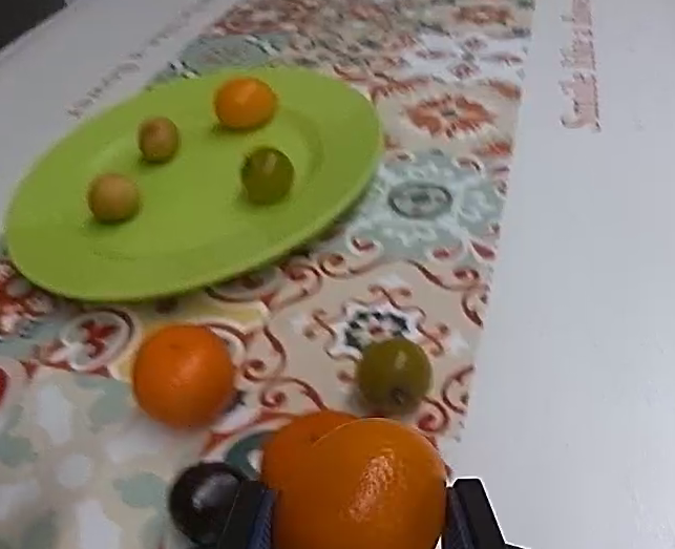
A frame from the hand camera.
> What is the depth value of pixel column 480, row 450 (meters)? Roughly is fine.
0.22
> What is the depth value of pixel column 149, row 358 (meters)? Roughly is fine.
0.23
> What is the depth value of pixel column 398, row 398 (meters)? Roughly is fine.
0.22
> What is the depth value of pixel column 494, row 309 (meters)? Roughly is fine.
0.27
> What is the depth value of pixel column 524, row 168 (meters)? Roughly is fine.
0.34
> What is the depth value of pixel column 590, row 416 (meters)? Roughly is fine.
0.22
